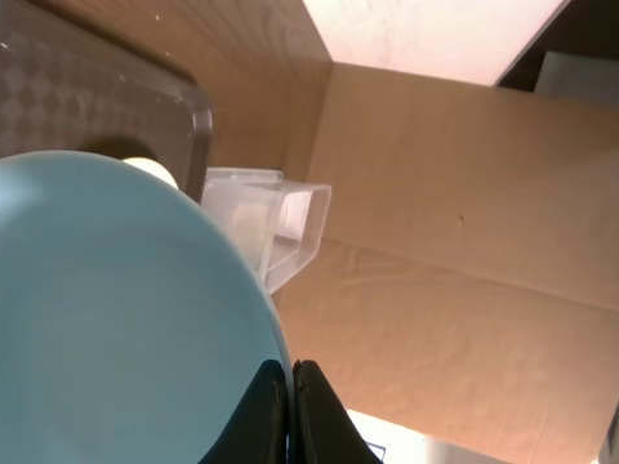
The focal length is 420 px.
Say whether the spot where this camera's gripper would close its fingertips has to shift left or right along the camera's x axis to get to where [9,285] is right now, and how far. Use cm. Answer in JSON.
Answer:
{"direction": "left", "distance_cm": 9.2}

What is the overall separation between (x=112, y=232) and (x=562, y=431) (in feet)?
3.649

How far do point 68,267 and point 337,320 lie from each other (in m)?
0.934

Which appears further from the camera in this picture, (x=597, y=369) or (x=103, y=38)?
(x=597, y=369)

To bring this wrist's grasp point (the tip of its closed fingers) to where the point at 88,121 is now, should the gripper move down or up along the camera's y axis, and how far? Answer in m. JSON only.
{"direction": "up", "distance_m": 0.110}

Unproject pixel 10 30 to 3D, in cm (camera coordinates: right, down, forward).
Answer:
(-15.6, -10.6, 20.7)

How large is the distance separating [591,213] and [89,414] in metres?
1.015

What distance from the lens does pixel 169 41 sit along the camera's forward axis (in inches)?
13.90

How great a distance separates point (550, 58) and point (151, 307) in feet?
3.391

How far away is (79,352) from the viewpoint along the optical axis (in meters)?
0.134

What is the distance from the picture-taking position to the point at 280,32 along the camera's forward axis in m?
0.600

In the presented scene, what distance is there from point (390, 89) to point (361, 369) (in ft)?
2.180

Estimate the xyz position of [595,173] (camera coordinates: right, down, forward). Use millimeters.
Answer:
(585, -121, 893)

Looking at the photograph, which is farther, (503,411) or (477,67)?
(503,411)

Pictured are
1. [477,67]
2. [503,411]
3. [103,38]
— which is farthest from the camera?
[503,411]

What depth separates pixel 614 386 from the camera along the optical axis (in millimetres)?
920

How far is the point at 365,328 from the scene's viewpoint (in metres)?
1.020

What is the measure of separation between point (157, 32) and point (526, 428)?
1.061 m

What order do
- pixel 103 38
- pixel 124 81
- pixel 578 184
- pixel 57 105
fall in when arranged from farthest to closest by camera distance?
pixel 578 184
pixel 124 81
pixel 103 38
pixel 57 105

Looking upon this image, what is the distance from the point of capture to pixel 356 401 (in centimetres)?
103.8

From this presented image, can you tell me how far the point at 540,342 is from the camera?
94.2 cm

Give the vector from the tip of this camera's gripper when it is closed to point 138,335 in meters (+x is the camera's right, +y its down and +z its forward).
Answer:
(-0.049, 0.000, 0.038)

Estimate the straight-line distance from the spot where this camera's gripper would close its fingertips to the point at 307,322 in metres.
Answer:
0.972

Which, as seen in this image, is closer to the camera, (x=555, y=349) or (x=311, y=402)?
(x=311, y=402)

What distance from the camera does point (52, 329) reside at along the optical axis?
0.134 m

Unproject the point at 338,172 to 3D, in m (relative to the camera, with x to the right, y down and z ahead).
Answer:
(0.066, -0.142, 1.002)

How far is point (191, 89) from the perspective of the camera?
0.387 meters
